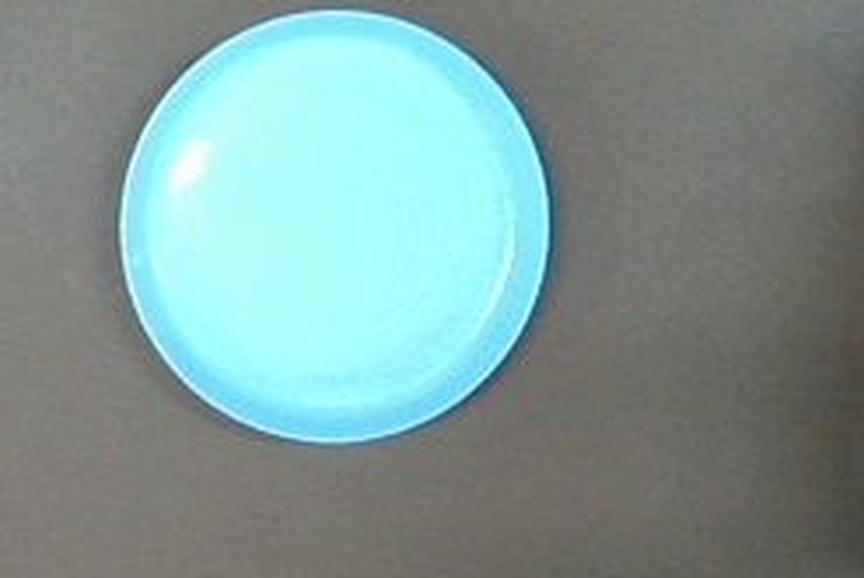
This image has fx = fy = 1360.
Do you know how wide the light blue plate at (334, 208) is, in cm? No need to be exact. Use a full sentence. Side to side, the width of the light blue plate at (334, 208) is about 18 centimeters.
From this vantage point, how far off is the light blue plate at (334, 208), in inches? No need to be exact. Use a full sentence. The light blue plate at (334, 208) sits 24 inches from the camera.
